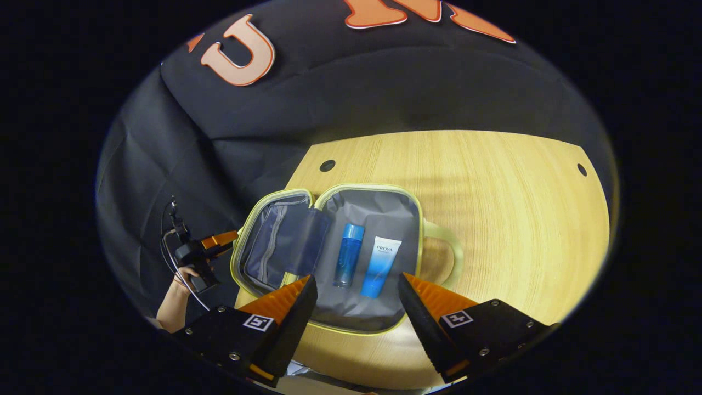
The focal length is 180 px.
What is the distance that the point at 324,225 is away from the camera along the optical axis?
1.188 feet

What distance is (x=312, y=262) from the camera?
312 millimetres

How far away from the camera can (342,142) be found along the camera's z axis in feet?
2.019

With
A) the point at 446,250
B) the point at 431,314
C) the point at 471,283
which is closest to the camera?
the point at 431,314

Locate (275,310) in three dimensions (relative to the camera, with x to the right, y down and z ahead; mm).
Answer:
(-50, 80, 87)

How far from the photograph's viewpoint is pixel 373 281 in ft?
0.916

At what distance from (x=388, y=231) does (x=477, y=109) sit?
423 mm

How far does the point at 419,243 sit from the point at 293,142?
56.7cm

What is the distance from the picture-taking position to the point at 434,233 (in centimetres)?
27.5

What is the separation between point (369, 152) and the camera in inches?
20.58

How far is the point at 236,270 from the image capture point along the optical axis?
33.3 cm

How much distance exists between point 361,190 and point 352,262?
162 mm

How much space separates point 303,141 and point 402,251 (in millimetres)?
521

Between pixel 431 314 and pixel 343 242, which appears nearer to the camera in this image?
pixel 431 314

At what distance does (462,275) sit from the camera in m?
0.244

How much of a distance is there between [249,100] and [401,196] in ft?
1.788

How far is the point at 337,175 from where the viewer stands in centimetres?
51.8

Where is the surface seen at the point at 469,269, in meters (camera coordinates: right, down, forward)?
(0.210, 0.134, 0.244)

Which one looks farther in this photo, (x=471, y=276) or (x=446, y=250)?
(x=446, y=250)

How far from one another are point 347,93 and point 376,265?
0.447m

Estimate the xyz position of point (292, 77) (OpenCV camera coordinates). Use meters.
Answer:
(-0.150, -0.360, 0.320)

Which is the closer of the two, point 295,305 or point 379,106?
point 295,305

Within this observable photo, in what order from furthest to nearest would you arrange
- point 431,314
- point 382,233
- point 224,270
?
point 224,270
point 382,233
point 431,314
